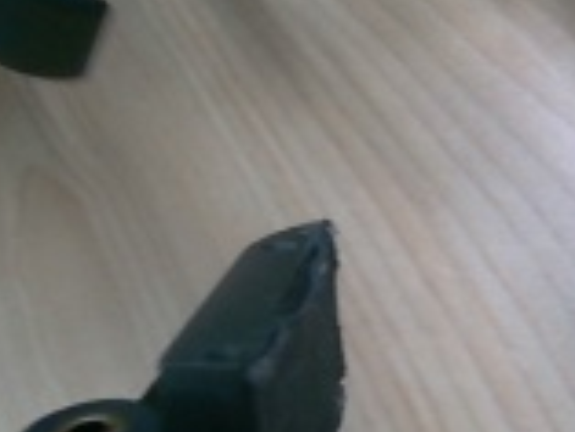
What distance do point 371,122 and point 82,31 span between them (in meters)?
0.08

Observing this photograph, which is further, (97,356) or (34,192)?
(34,192)

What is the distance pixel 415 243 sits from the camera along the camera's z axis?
0.592ft

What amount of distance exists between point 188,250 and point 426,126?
66 millimetres

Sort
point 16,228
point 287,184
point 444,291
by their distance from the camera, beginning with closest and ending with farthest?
point 444,291 < point 287,184 < point 16,228

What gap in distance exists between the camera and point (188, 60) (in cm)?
23.9

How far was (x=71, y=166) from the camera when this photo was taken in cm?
23.9

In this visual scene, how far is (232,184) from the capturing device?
21.1 centimetres

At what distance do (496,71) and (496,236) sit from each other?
4.6 centimetres

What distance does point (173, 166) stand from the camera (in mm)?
223

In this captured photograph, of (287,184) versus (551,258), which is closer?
(551,258)

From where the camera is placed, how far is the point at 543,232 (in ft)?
0.55

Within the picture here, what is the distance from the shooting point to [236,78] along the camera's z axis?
228mm

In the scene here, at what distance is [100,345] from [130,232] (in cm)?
3.0

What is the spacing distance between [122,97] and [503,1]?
0.11 m

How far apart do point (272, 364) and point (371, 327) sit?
4.29 inches

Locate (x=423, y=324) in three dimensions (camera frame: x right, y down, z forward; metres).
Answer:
(0.029, 0.023, 0.170)

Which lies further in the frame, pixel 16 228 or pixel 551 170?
pixel 16 228

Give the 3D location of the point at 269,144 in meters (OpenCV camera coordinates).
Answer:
(-0.004, -0.018, 0.213)

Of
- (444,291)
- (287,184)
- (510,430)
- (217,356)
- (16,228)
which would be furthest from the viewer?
(16,228)

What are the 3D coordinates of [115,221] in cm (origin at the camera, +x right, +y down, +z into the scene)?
(-4.3, 0.2, 22.2)

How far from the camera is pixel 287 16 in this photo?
0.23m

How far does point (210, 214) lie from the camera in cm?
21.0
